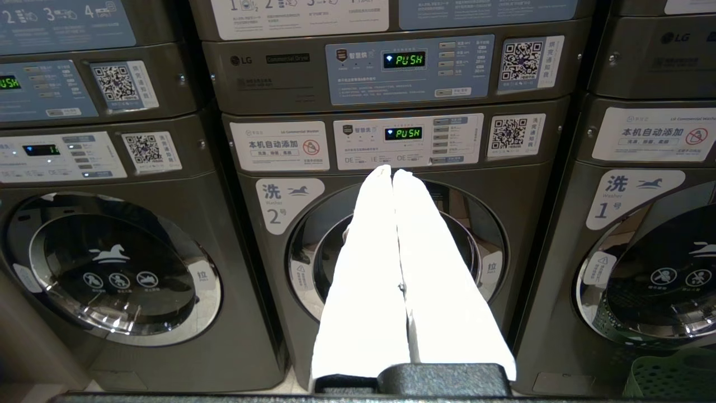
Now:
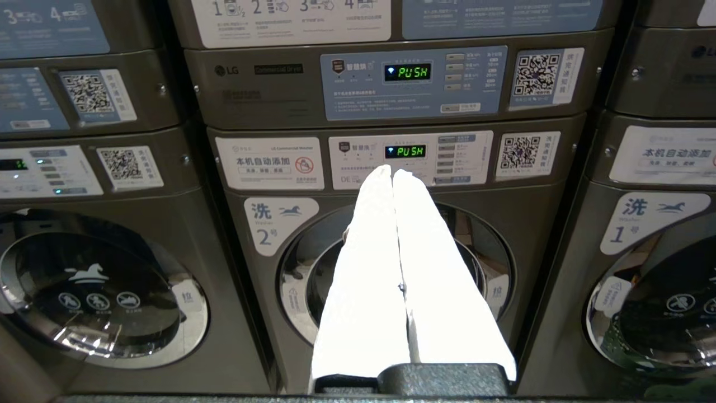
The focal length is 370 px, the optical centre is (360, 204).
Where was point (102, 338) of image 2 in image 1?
[121, 317]
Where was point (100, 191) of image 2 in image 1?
[124, 174]
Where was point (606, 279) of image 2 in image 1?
[593, 253]
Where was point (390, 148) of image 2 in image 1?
[390, 130]
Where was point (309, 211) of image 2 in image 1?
[315, 191]
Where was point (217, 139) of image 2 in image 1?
[231, 124]
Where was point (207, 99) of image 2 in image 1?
[222, 87]
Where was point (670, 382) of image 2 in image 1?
[656, 353]
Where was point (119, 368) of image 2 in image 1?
[137, 345]
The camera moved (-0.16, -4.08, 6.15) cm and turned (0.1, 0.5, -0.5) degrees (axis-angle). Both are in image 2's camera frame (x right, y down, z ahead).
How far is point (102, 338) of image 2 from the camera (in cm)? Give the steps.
Match in image 1: (121, 317)
Lens distortion: small
Without the rotation = (121, 317) rotated by (-0.1, -0.5, 0.5) degrees = (115, 316)
Shift in y = 316 − 338 = -22 px
Pixels from centre = 316 − 204 = 112 px
Depth = (focal length × move down − pixels from centre × move ahead) / shift = (370 × (-4.08) − 112 × 6.15) / (-22) = (-1509.6 − 688.8) / (-22) = -2198.4 / (-22) = 99.9 cm
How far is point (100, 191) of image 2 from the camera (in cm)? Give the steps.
Match in image 1: (124, 174)
Lens distortion: small
Without the rotation = (124, 174) rotated by (-0.1, -0.5, 0.5) degrees = (120, 172)
Shift in x = 120 − 100 = 20 px
Pixels from centre = 120 − 360 = -240 px
Depth = (focal length × move right − pixels from centre × move ahead) / shift = (370 × (-0.16) − (-240) × 6.15) / 20 = (-59.2 − (-1476)) / 20 = 1416.8 / 20 = 70.8 cm
